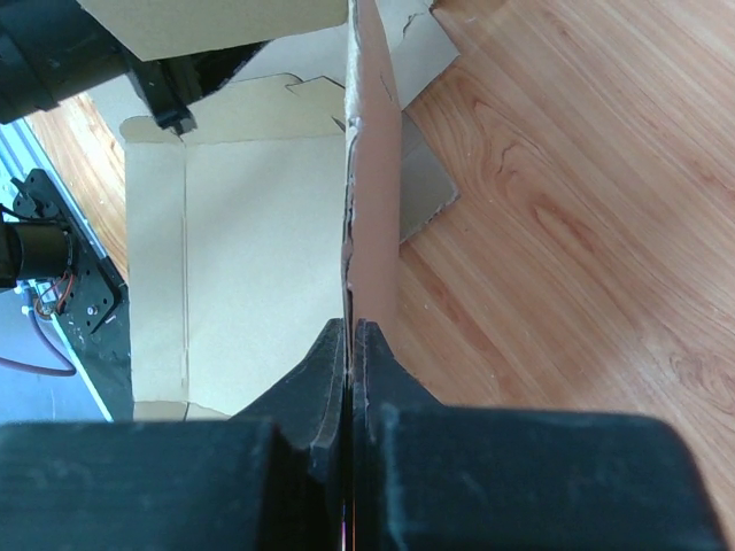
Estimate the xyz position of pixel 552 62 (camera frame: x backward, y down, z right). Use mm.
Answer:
(-324, -140, 121)

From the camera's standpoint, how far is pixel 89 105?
1.698ft

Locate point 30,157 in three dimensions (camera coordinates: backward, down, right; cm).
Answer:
(-56.4, -14.0, -40.0)

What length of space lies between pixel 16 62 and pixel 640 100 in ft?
1.062

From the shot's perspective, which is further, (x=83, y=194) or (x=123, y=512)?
(x=83, y=194)

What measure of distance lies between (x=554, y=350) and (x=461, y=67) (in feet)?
0.683

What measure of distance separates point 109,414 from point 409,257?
1.301 feet

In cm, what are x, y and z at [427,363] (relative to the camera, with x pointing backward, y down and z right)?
(-37.9, 6.7, 4.6)

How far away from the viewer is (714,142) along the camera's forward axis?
29.2 centimetres

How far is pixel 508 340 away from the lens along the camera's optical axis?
1.158 ft

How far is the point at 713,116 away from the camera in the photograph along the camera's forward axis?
29.1 centimetres

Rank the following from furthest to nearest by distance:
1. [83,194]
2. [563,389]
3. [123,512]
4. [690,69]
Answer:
[83,194], [563,389], [690,69], [123,512]

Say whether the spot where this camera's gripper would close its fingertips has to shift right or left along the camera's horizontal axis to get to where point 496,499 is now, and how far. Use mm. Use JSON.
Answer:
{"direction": "right", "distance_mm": 19}

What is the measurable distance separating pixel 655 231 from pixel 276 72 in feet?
1.016

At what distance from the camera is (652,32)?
299mm

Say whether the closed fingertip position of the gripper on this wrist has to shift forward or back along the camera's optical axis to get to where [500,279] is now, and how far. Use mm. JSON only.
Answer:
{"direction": "forward", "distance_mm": 203}

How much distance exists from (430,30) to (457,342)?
0.747ft

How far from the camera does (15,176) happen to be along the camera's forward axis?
58.0cm

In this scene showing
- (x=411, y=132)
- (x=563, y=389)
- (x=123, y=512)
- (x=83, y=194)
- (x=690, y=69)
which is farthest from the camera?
(x=83, y=194)

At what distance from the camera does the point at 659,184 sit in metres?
0.306

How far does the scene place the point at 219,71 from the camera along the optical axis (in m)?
0.241

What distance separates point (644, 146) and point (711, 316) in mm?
110

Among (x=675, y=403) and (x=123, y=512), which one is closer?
(x=123, y=512)

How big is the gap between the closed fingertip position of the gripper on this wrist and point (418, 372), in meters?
0.247

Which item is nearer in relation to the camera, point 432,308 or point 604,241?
point 604,241

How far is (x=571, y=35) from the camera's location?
0.318m

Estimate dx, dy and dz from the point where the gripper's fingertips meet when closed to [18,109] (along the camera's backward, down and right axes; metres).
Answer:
(-0.029, -0.079, -0.120)
